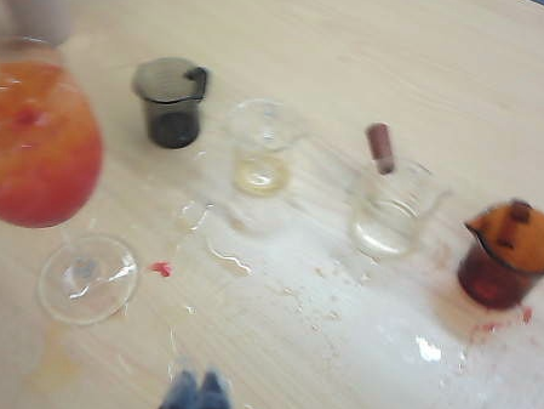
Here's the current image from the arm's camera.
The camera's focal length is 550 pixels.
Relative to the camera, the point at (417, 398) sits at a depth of 14.9 inches.
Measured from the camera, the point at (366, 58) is 22.9 inches away.
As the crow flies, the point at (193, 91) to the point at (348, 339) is 9.8 inches.
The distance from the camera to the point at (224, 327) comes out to 15.9 inches.
